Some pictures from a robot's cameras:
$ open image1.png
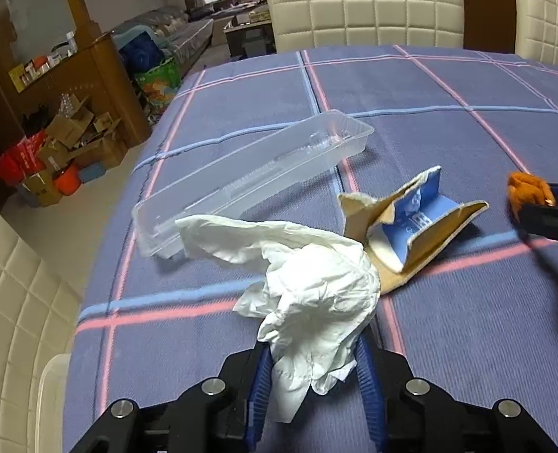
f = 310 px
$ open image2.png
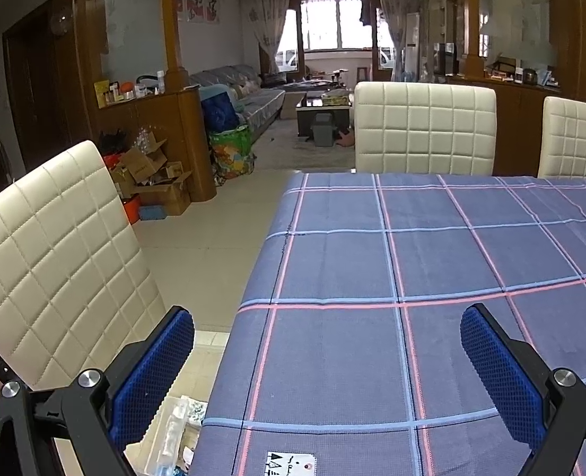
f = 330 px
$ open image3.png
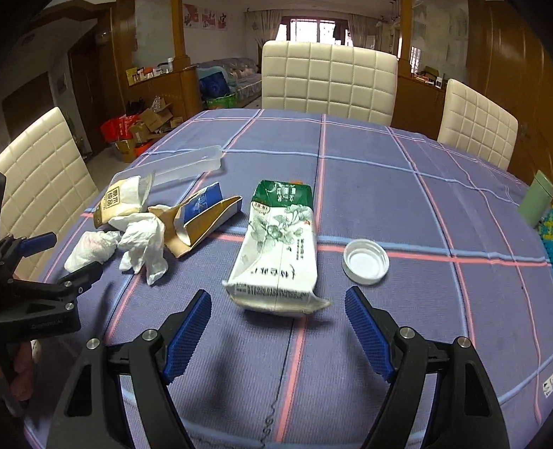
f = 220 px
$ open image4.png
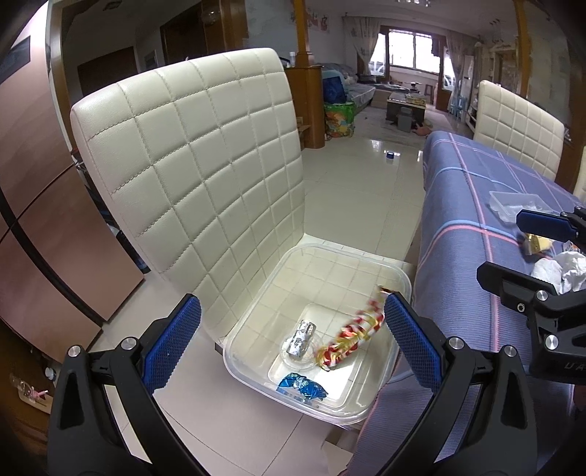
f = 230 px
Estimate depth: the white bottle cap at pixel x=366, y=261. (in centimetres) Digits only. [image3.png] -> 17
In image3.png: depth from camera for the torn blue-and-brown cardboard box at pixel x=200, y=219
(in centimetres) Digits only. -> 18
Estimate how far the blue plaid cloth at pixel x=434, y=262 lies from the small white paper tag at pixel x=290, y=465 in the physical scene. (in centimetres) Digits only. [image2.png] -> 34
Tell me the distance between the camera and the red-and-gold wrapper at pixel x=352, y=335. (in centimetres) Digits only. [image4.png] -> 39
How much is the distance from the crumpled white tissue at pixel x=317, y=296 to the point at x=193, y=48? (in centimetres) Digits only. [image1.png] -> 380
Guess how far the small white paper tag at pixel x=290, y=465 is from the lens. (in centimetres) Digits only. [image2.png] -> 23
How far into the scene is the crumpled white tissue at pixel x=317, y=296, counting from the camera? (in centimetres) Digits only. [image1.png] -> 9
